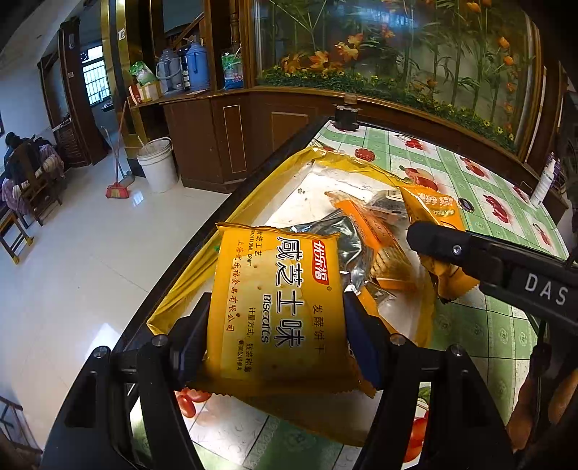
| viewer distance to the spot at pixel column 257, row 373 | 8 cm |
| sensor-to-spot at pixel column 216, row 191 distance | 158 cm |
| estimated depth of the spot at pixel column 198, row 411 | 12 cm |
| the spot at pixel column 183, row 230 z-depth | 133 cm |
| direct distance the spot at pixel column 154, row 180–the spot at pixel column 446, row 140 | 204 cm |
